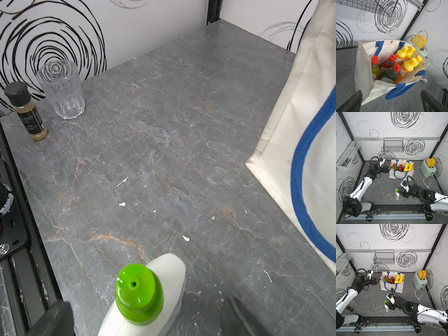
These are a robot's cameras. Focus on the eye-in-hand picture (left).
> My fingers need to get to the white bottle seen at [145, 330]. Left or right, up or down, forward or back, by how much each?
left 2 mm, down 66 mm and forward 33 mm
